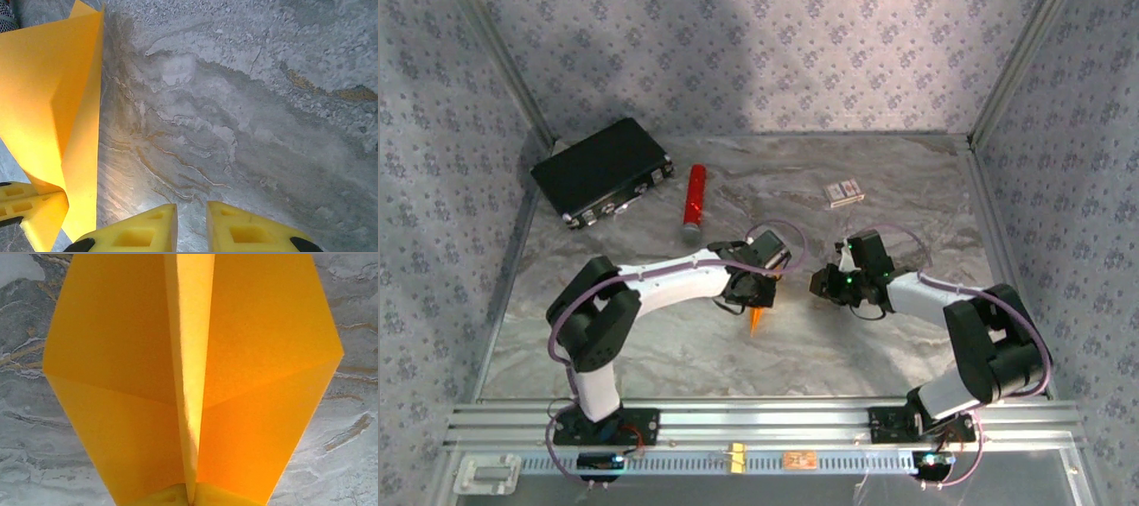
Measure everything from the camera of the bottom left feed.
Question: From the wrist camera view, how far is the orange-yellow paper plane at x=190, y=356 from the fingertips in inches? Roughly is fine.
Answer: 2 in.

